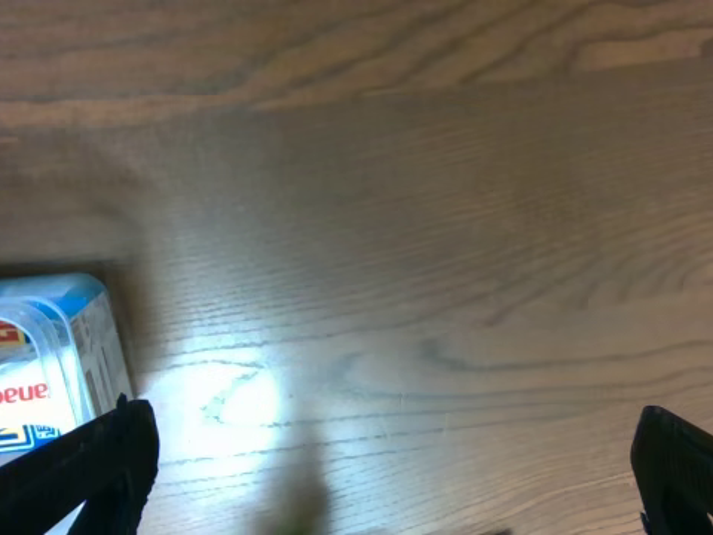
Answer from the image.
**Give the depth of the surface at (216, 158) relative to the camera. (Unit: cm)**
32.2 cm from the camera.

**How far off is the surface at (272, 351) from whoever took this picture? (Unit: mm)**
359 mm or so.

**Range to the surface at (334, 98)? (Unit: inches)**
I'd estimate 12.5 in.

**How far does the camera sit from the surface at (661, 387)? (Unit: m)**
Somewhere near 0.396 m.

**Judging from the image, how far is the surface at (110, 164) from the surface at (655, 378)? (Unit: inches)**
About 17.7 in, straight-line.

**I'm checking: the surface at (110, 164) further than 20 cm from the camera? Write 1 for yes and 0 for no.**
1

